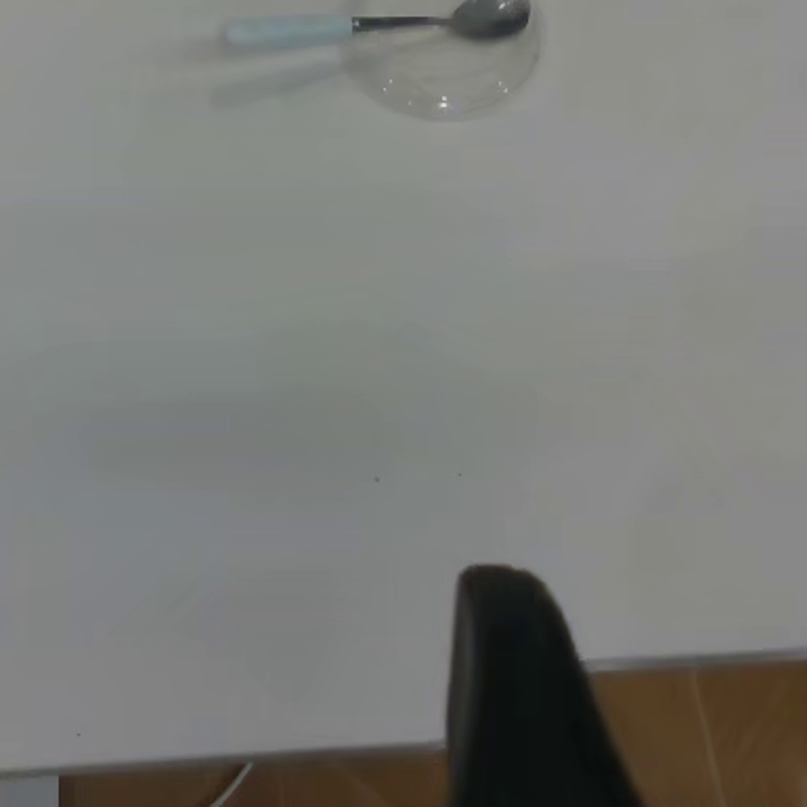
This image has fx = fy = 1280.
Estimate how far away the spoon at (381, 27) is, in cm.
56.9
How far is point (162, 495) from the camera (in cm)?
48.5
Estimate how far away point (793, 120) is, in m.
0.55
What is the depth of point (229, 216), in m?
0.54
